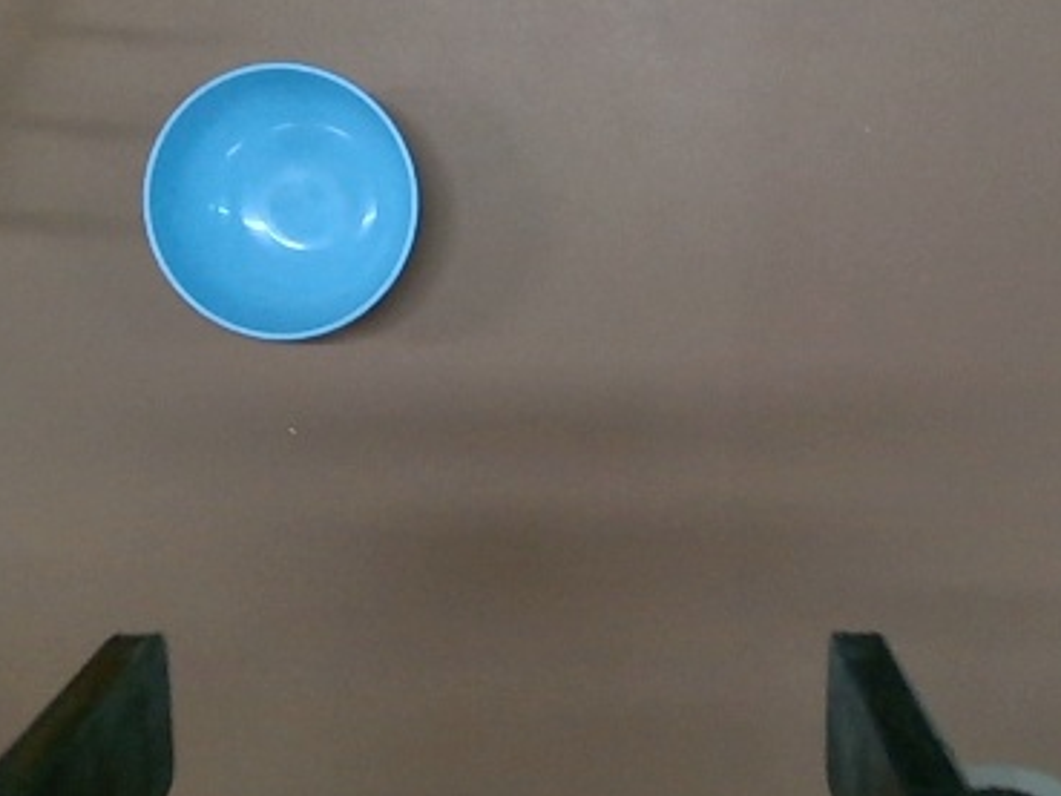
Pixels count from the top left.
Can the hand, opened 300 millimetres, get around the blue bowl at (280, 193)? Yes
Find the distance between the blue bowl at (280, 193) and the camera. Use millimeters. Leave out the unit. 575
